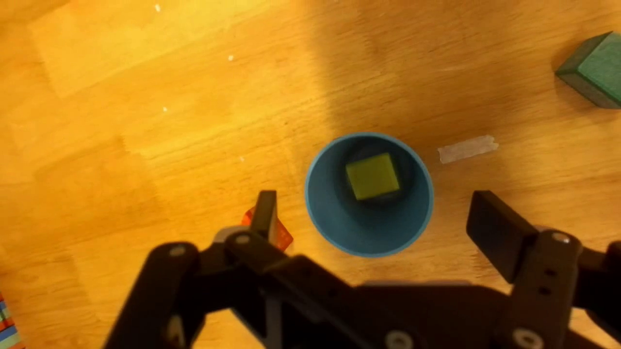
Q: Who's closer to the camera, point (569, 183) or point (345, 269)?
a: point (345, 269) b: point (569, 183)
A: b: point (569, 183)
Q: What's the distance to point (309, 244) from the camera position?
a: 6.9 in b: 12.6 in
A: b: 12.6 in
Q: Depth reading at the yellow block at (372, 176)?
a: 37.1 in b: 19.0 in c: 9.8 in d: 72.3 in
A: c: 9.8 in
